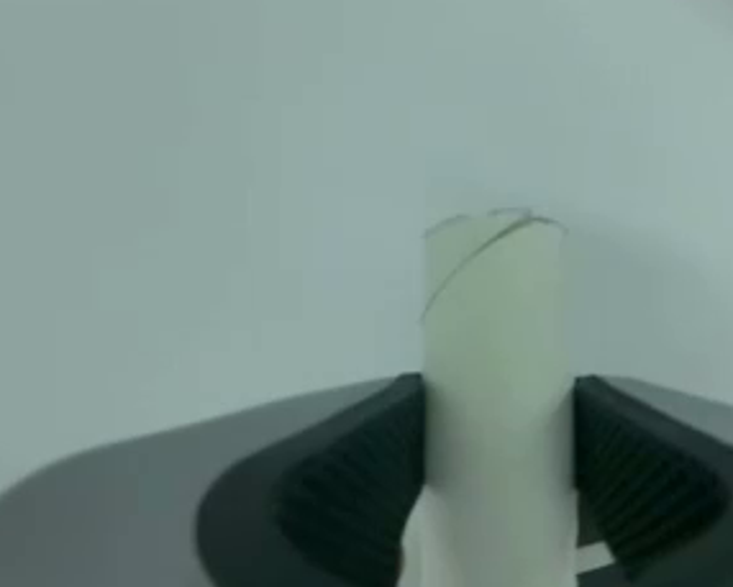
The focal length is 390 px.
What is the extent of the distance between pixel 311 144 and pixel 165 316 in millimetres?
138

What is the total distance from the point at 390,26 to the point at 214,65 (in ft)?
0.472

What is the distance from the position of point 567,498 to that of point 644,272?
269 mm

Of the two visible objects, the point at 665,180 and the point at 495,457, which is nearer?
the point at 495,457

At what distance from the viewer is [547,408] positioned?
10.5 cm

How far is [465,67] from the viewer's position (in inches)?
11.14

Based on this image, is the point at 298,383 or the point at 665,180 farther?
the point at 665,180

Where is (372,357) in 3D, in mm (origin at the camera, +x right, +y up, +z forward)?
(3, -39, 248)

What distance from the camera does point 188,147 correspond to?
246 millimetres

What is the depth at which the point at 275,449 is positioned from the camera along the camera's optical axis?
0.272 feet

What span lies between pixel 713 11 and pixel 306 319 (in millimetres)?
889

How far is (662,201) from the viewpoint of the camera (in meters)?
0.302

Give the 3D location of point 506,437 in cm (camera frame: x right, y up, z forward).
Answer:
(3.7, -4.3, 10.7)

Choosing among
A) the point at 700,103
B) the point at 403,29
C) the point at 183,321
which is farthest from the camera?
the point at 700,103

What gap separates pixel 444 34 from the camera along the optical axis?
0.284 m

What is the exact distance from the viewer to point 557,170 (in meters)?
0.285

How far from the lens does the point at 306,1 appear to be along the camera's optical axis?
0.267m

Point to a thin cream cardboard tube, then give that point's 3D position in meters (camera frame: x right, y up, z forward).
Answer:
[493, 388], at (0.034, -0.028, 0.107)
